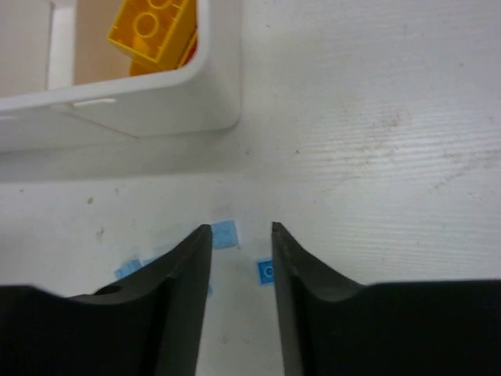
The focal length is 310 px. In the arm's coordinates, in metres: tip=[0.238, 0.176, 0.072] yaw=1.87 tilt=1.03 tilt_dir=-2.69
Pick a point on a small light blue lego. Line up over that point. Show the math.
Small light blue lego: at (225, 236)
Going straight down, the gripper lands at: (265, 231)
Error right in the image ≈ -0.024 m
Error up in the image ≈ -0.003 m
Image right, in the arm's axes = (cos(yaw), sin(yaw)) = (cos(1.87), sin(1.87)) = (-0.295, 0.956)
Image up, in the arm's axes = (-sin(yaw), cos(yaw)) = (-0.956, -0.295)
Move = error right × image right + error up × image up = -0.024 × (-0.295, 0.956) + (-0.003) × (-0.956, -0.295) = (0.010, -0.022) m
New position = tip + move = (0.238, 0.176) + (0.010, -0.022) = (0.248, 0.154) m
Distance to move = √(0.010² + (-0.022)²) = 0.024 m
Lined up before moving (within 0.02 m)? 0.024 ≥ 0.02, so no
